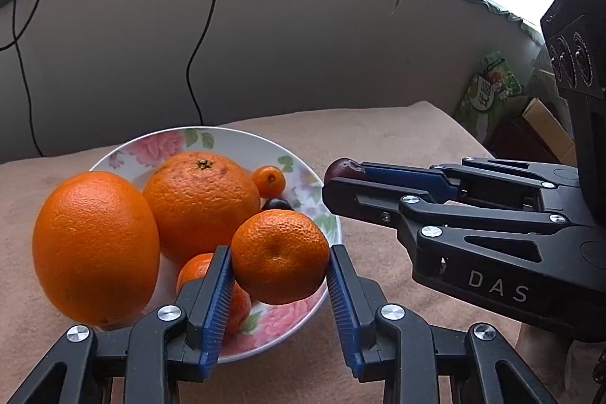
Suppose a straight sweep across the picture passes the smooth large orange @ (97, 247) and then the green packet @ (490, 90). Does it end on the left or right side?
Right.
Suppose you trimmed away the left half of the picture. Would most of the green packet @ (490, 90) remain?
Yes.
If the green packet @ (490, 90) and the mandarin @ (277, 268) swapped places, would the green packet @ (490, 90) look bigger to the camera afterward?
Yes.
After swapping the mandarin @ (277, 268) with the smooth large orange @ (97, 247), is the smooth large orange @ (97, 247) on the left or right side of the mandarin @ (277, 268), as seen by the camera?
Right.
